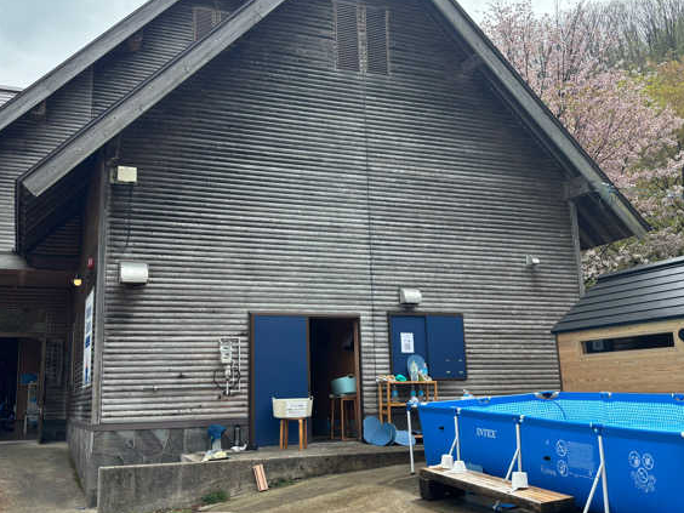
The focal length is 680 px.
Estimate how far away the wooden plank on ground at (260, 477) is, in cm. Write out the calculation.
Edges: (257, 463), (264, 492)
True span ≈ 38.8 cm
Apparent span = √((264 - 257)² + (492 - 463)²) = 30 px
Depth = focal length × true span / apparent span = 680 × 38.8 / 30 = 879.5 cm
